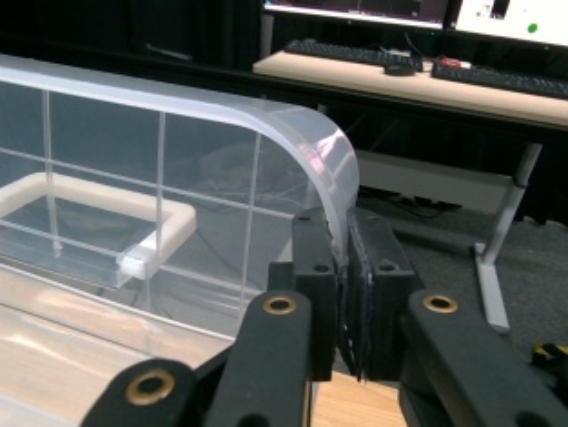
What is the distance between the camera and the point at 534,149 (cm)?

127.9 centimetres

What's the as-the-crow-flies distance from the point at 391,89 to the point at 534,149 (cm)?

66.7 centimetres

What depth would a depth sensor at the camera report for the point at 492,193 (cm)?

143.1 centimetres

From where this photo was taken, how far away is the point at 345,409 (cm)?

33.9 centimetres

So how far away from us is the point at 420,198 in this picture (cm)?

193.0 centimetres

